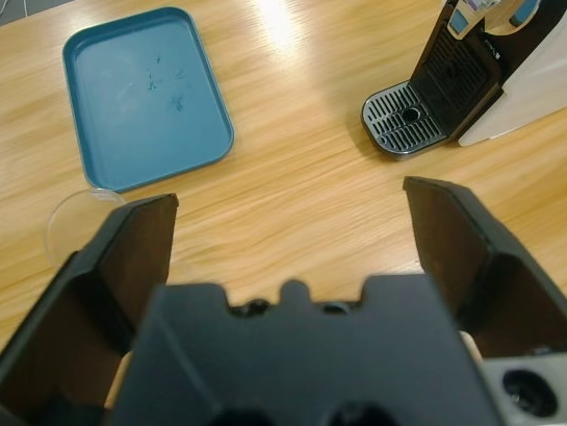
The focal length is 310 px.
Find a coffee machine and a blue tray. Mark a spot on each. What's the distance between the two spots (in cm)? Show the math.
Coffee machine: at (518, 47), depth ≈ 22.6 cm
Blue tray: at (150, 115), depth ≈ 37.0 cm
Gap in the image plane ≈ 33.5 cm
Depth gap = 37.0 - 22.6 = 14.4 cm
Total distance = √(gap in the image plane² + depth gap²) = √(33.5² + 14.4²) = 36.5 cm
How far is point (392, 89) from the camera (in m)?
0.357
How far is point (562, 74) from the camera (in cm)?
26.3
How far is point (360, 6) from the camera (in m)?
0.421
